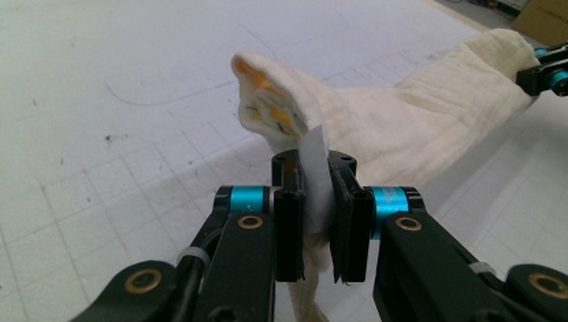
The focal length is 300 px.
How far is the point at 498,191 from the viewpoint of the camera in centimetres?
21.5

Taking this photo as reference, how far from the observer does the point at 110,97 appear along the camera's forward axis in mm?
203

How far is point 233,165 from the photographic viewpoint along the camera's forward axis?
18.5 cm

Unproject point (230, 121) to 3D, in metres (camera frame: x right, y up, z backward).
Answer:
(-0.038, 0.028, -0.210)

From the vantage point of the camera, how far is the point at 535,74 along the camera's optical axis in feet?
0.778

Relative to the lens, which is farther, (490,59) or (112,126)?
(490,59)

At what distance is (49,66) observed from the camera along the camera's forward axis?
21.3 centimetres

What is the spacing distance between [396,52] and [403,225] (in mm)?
309

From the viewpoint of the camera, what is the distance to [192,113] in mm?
208

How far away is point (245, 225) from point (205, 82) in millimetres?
187

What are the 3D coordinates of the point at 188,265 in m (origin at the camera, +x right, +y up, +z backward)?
(-0.020, -0.022, -0.062)

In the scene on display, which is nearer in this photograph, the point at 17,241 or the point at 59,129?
the point at 17,241

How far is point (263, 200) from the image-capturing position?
0.084 metres

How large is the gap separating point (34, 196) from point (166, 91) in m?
0.106

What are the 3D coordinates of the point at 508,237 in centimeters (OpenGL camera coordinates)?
(14.3, -4.9, -18.9)

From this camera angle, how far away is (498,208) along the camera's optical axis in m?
0.203

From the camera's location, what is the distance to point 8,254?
130 mm

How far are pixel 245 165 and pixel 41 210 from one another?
10.7 centimetres

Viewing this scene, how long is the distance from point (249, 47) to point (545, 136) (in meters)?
0.287

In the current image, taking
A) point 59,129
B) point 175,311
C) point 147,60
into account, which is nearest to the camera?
point 175,311

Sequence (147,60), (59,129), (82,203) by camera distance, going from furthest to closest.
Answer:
(147,60) → (59,129) → (82,203)

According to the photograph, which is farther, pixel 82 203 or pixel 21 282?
pixel 82 203

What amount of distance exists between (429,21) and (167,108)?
38.6 cm
